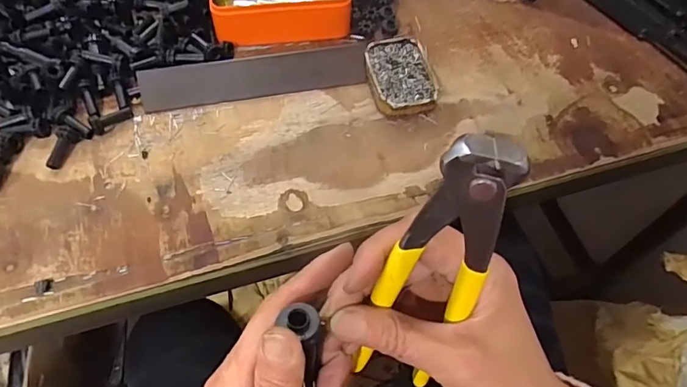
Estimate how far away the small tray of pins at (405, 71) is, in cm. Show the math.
Endpoints: (391, 38), (410, 114)
Physical size ≈ 7.9 cm
Size in the image = √((410 − 391)² + (114 − 38)²) = 78 px
Focal length ≈ 490 px
Distance from the camera = focal length × physical size ÷ size in the image = 490 × 7.9 ÷ 78 = 49.6 cm
